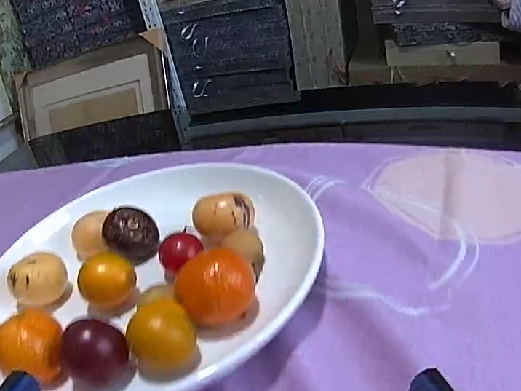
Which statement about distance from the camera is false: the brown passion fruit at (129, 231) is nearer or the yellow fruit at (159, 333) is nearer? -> the brown passion fruit is nearer
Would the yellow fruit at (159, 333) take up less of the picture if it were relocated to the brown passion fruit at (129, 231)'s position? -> yes
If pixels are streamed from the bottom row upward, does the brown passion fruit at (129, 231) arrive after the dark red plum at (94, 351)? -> yes
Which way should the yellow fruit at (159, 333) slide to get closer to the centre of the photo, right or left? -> right
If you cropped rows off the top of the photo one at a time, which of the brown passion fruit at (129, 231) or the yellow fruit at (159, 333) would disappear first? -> the brown passion fruit
